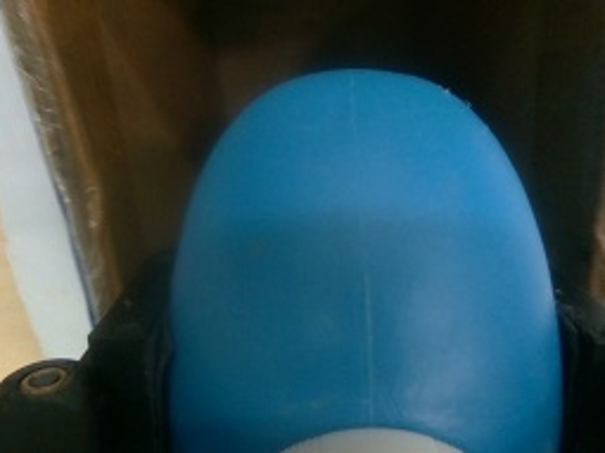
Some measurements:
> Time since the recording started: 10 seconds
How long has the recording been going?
The recording has been going for 10 seconds.
> In the actual world, pixel x=304, y=69 is how far from the point at x=366, y=307? Reply in plain English.
Looks like 19.3 cm.
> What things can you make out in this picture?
I can see a smooth, rounded blue object with a pale patch at its lower edge, black gripper parts on either side, and what looks like a brown cardboard box behind it.
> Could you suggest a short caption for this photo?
Rounded blue object between black gripper parts
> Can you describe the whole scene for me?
A smooth, rounded plastic-looking object fills much of the view, blue with a faint line running down its middle and a pale area at the bottom. Dark gripper parts sit on both sides of it. Behind is a shadowy brown space that looks like the inside of a cardboard box, with a pale strip at the left.
> The box at x=129, y=141 is how far from the camera? Reply in plain English.
It's roughly 11.5 cm from the lens.
> Say how far the box at x=129, y=141 is from pixel x=48, y=226. Reply in plain English.
~18.2 cm
> From the camera, how far is the point at x=366, y=307? Reply in plain English.
It's 6.7 cm away.
